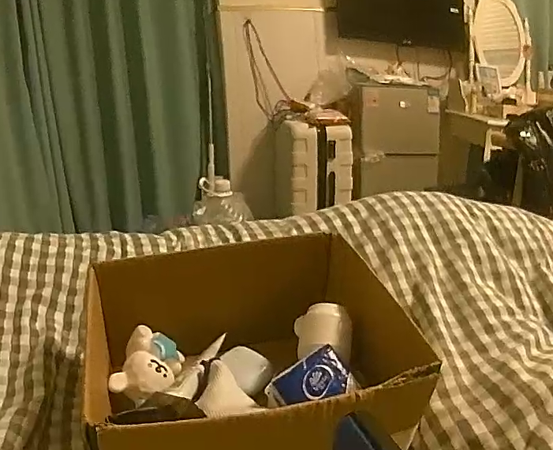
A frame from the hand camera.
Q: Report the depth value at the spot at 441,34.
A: approximately 2.38 metres
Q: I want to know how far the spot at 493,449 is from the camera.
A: approximately 0.30 metres
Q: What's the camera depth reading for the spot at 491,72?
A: approximately 2.36 metres
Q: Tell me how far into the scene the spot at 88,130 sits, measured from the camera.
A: approximately 2.17 metres
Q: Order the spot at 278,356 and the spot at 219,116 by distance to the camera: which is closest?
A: the spot at 278,356
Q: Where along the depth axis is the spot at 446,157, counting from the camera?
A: approximately 2.38 metres
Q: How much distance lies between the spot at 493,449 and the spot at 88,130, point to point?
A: approximately 2.23 metres
